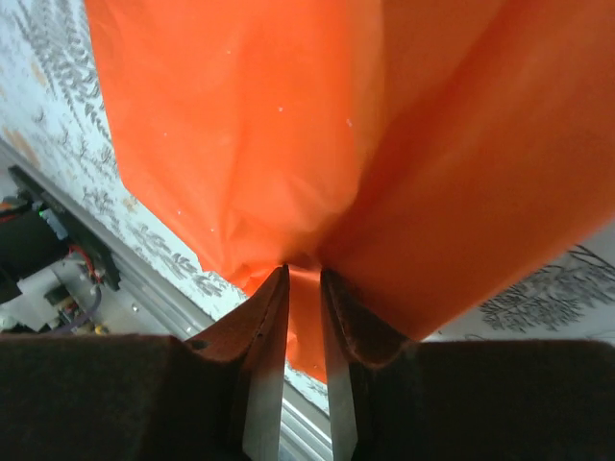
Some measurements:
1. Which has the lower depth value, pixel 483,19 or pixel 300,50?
pixel 483,19
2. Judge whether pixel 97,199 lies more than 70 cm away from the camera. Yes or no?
no
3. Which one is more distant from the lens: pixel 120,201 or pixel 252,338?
pixel 120,201
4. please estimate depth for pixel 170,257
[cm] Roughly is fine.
26
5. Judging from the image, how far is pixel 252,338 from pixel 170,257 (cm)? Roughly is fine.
20
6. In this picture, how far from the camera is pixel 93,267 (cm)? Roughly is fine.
39
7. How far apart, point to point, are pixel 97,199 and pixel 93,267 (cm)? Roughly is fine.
13
